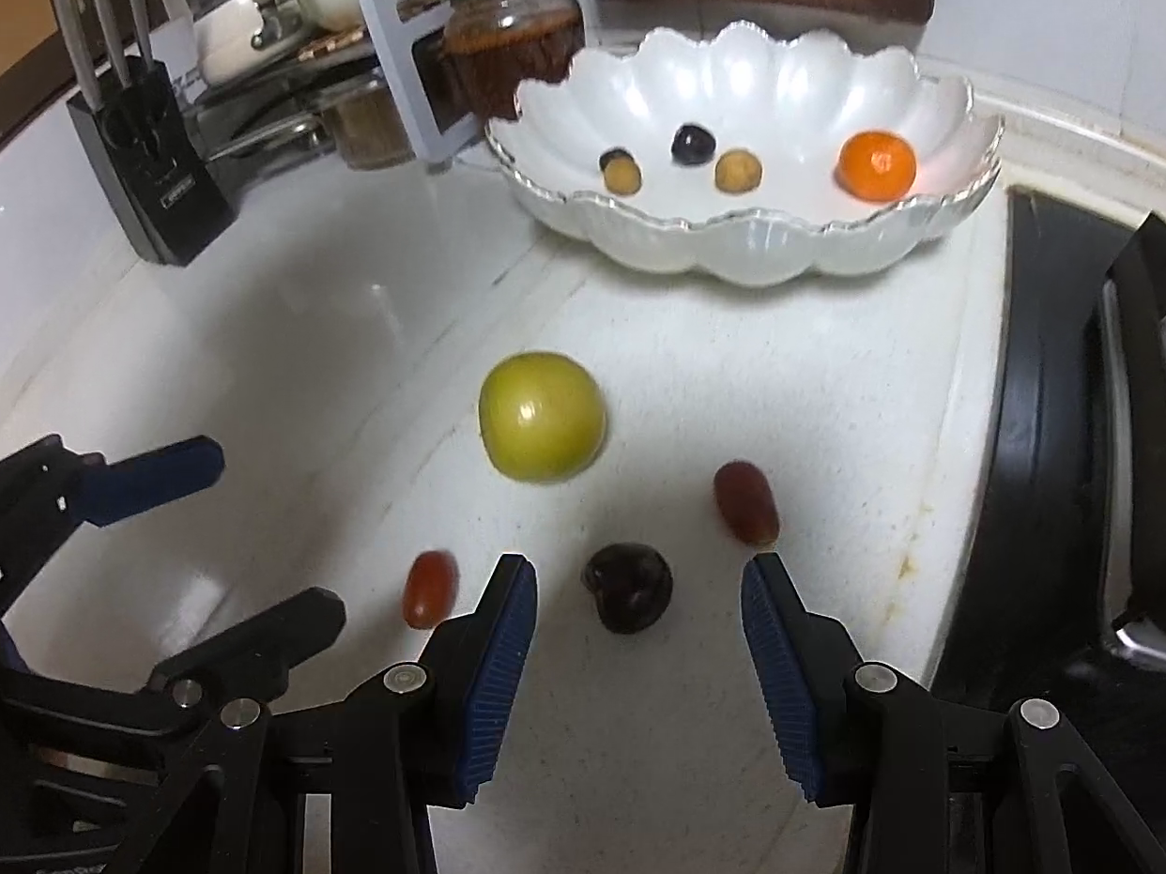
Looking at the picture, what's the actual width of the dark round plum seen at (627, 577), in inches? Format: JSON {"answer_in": 1.0}
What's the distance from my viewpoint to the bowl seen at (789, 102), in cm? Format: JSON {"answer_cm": 36.8}
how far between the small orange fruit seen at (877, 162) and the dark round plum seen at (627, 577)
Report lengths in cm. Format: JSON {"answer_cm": 25.1}
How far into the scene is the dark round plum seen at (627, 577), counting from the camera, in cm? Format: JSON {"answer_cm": 16.9}
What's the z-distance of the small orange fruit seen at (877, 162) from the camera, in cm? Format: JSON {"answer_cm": 27.5}
